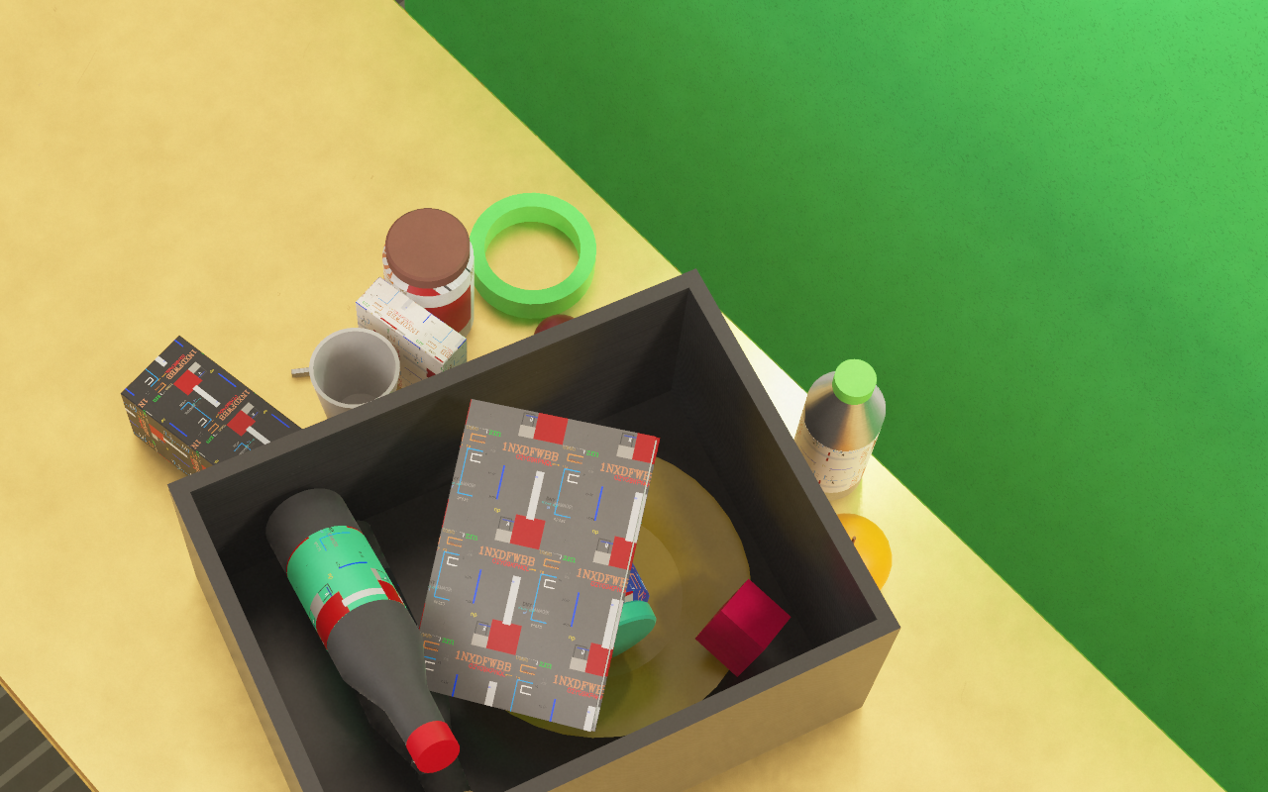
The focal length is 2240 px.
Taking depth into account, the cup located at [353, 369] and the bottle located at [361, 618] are 0.9 feet apart.
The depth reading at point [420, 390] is 5.1 feet.
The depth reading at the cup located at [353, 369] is 5.5 feet.
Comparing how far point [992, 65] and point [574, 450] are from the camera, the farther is point [992, 65].
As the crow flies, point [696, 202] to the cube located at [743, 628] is 2.8 feet.
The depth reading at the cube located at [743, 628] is 5.2 feet.
